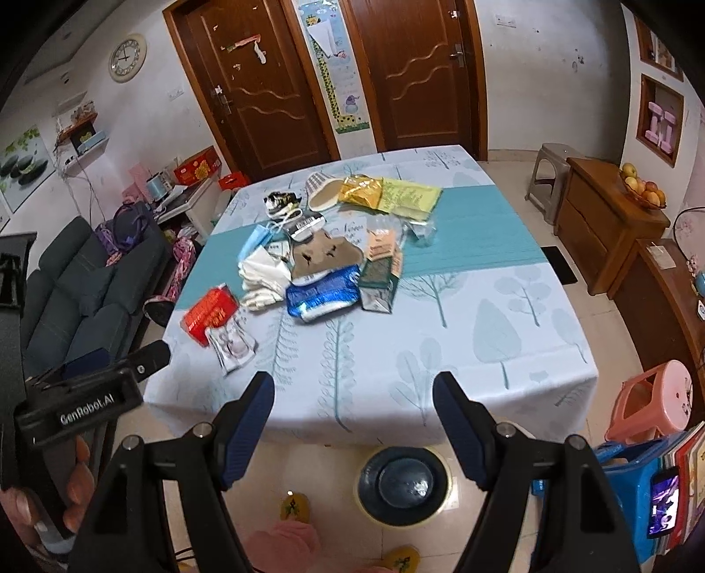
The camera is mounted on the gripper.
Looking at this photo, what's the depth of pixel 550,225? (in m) It's 1.248 m away.
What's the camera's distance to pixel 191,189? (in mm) 1658 mm or so.
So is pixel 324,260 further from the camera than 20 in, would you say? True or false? False.
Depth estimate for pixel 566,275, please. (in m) The depth is 1.028 m.
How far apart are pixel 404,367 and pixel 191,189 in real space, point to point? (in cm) Just about 210.8 cm.
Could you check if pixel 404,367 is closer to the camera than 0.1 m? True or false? False.
